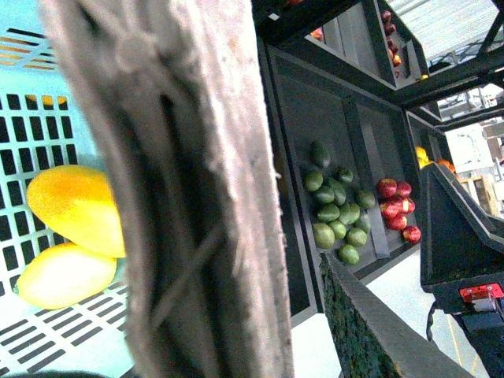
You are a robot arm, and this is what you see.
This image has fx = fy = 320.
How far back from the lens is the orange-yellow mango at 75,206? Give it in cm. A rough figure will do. 25 cm, roughly.
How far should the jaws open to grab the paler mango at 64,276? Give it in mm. I'd say 62 mm.
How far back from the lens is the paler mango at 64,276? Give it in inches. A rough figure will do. I'd estimate 10 in.
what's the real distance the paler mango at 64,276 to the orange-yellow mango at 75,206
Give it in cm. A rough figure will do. Roughly 6 cm.
